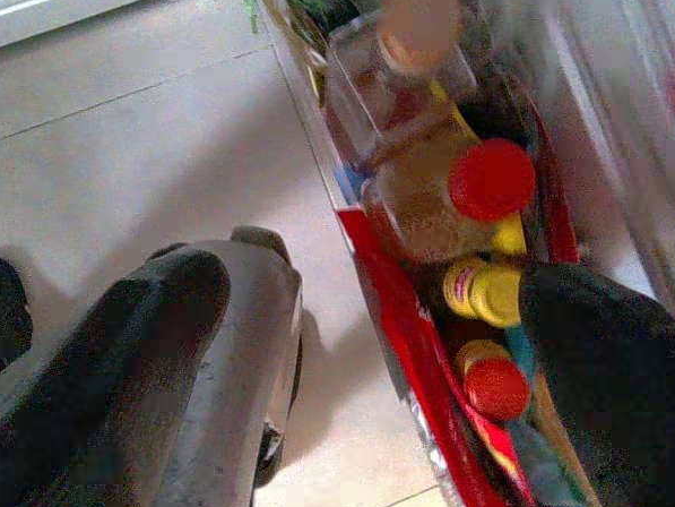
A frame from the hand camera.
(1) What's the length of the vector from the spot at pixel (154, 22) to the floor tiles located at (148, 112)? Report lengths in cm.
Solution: 11.7 cm
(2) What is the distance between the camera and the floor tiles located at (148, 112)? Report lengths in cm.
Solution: 60.0 cm
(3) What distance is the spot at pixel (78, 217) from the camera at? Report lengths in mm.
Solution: 601 mm
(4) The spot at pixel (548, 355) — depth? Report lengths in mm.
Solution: 91 mm
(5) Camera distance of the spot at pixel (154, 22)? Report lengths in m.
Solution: 0.590 m
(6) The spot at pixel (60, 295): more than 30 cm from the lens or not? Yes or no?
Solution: Yes
